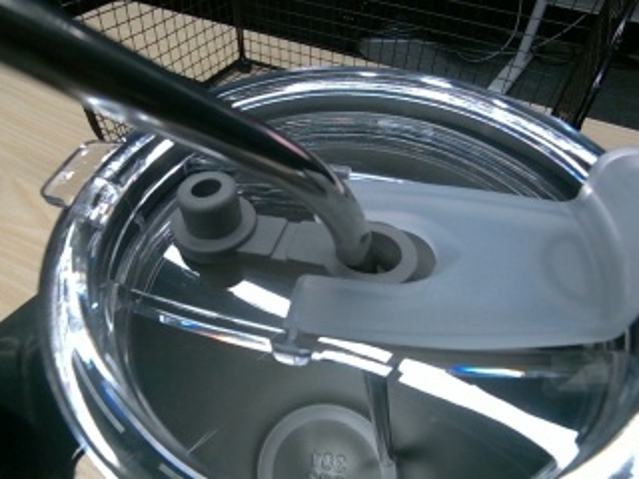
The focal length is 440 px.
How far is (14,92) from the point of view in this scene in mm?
435

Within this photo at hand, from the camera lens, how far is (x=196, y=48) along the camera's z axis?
1.655 feet

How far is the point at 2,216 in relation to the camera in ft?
1.038

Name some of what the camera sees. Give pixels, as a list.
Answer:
- bent metal straw [180, 94]

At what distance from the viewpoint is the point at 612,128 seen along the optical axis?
414mm

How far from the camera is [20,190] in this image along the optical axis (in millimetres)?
337

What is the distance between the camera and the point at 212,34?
0.531 m

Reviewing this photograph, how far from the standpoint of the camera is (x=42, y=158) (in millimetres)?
364

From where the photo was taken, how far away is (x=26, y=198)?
0.330 m
